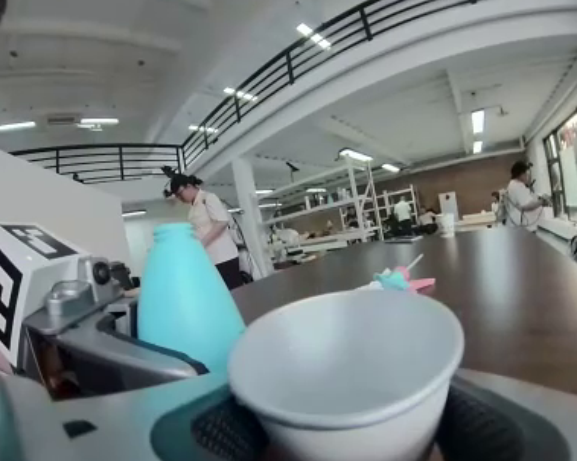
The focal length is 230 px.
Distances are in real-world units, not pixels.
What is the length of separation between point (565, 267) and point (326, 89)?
3.07 meters

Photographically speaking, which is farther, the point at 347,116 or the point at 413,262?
the point at 347,116

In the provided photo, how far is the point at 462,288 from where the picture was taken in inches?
10.69

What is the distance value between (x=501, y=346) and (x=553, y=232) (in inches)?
249.00

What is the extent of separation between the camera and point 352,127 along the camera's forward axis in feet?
12.98

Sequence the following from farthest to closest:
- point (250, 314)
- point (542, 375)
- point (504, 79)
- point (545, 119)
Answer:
point (545, 119), point (504, 79), point (250, 314), point (542, 375)

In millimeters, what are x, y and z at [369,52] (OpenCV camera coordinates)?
(758, -2001, 2129)

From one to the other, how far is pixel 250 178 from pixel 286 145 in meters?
1.21

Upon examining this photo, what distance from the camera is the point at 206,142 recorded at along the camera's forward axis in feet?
17.24

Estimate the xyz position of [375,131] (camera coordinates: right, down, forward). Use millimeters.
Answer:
(1645, -2039, 4249)

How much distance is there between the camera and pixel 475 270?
32.1 cm

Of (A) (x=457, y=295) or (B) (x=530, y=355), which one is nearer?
(B) (x=530, y=355)

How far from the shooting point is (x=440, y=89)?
8.536ft

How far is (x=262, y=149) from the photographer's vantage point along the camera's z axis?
4064 mm

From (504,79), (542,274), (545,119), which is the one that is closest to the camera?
(542,274)

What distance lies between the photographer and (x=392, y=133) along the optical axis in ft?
14.10

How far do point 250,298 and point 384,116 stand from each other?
13.518 feet

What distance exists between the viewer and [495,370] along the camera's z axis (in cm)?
10.7

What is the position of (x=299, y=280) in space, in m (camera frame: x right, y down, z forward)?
(0.026, 0.133, 0.604)

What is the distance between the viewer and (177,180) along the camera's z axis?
198.5 cm

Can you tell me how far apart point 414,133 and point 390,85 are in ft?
8.24

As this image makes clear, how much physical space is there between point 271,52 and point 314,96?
158.9 centimetres

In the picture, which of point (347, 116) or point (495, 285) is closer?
point (495, 285)
